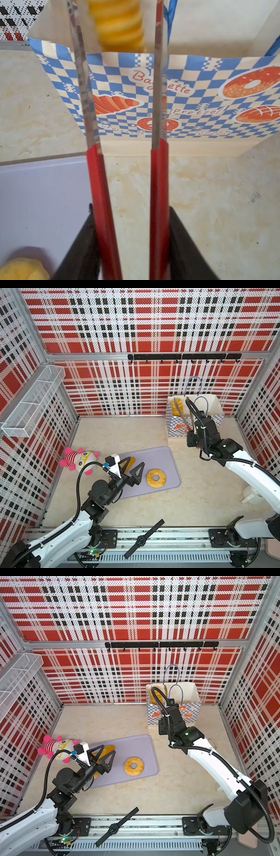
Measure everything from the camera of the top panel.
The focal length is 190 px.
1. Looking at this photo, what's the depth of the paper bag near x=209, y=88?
0.159 metres
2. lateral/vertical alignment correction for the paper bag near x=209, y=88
0.067 metres to the right, then 0.035 metres up
